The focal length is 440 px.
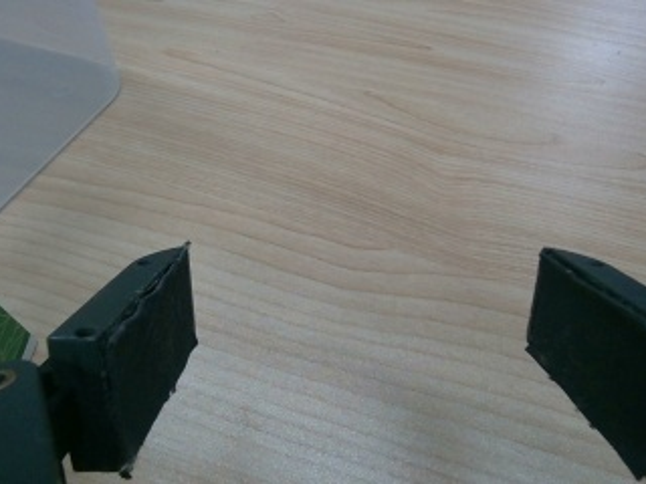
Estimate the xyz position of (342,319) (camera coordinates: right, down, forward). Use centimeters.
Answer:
(0.7, 2.7, 15.0)

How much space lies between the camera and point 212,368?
5.45 inches

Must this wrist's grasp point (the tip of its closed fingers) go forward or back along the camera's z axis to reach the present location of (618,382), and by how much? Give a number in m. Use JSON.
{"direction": "back", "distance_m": 0.040}

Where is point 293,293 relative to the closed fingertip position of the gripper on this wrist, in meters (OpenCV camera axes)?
(-0.019, 0.012, 0.043)

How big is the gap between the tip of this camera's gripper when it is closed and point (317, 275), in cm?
5.0

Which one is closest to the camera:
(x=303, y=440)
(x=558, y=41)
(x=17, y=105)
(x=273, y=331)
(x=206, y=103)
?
(x=303, y=440)

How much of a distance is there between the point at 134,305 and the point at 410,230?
0.122m

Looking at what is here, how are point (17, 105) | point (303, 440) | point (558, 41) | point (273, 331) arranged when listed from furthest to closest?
1. point (558, 41)
2. point (17, 105)
3. point (273, 331)
4. point (303, 440)

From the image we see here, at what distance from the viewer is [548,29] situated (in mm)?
278

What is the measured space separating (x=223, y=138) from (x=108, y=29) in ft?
0.419

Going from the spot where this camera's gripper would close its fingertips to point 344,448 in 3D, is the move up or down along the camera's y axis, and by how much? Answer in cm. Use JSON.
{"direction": "down", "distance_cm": 5.3}

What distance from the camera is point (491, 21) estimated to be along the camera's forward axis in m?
0.282

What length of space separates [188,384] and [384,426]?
0.061 meters

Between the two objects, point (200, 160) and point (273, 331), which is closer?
point (273, 331)

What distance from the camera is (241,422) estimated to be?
12.9cm

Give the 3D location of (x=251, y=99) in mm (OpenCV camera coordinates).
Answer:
(-36, -72, 223)

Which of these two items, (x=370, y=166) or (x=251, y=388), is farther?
(x=370, y=166)

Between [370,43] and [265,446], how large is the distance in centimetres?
22.7

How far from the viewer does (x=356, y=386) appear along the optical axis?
0.447 feet

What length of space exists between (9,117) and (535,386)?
0.703 ft

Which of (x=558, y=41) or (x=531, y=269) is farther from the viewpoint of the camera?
(x=558, y=41)

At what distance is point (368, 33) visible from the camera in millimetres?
267

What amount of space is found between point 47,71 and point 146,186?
0.062 m

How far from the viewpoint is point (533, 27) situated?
279 mm

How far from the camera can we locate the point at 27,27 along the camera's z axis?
167mm

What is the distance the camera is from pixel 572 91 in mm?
237

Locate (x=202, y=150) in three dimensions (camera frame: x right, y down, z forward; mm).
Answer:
(-54, -42, 199)
